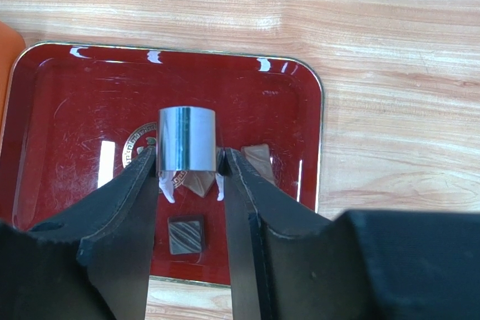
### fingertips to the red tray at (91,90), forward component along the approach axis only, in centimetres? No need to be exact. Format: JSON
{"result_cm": 12}

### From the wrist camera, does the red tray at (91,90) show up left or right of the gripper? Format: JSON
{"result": "left"}

